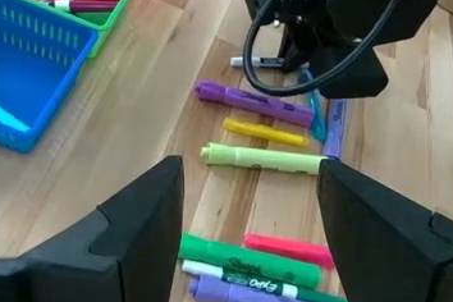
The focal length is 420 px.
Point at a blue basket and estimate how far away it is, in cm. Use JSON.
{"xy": [9, 46], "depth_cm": 37.1}
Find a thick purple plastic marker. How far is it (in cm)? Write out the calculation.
Position in the image: (288, 111)
Opposite edges: (196, 87), (311, 118)
Size in the image = sqrt((311 - 196)^2 + (118 - 87)^2) = 119 px
Real size: about 11.9 cm
Depth = focal length * real size / size in the image = 420 * 11.9 / 119 = 42.0 cm
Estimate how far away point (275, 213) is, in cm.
36.2
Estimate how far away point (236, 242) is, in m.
0.337
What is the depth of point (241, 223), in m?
0.348
